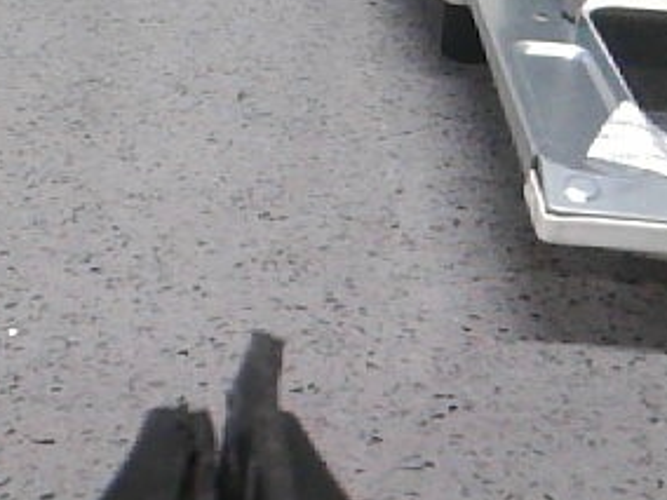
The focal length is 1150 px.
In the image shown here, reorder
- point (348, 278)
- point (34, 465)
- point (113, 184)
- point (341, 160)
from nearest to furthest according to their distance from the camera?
point (34, 465)
point (348, 278)
point (113, 184)
point (341, 160)

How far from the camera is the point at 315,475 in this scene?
0.338 ft

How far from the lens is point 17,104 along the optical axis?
33.7cm

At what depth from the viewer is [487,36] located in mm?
317

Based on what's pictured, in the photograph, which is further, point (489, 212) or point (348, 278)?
point (489, 212)

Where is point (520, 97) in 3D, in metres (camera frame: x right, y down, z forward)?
(0.044, -0.037, 0.280)

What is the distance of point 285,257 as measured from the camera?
276mm

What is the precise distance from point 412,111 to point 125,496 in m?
0.274

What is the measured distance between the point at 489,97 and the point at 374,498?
0.196m

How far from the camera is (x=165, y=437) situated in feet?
0.366

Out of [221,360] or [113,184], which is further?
[113,184]

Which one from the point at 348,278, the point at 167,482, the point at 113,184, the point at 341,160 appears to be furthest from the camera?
the point at 341,160

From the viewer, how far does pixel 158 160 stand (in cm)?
31.3

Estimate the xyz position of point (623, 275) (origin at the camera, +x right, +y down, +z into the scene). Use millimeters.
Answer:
(69, 6, 285)

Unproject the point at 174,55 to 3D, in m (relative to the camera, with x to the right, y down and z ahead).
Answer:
(-0.053, -0.065, 0.382)

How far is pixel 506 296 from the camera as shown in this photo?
10.67 inches

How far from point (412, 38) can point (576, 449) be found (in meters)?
0.222

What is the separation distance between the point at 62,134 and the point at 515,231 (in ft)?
0.420

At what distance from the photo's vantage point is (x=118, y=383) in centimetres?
22.8

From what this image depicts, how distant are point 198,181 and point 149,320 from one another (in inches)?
2.63

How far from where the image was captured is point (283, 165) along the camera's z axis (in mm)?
319

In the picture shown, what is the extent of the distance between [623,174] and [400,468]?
82 millimetres
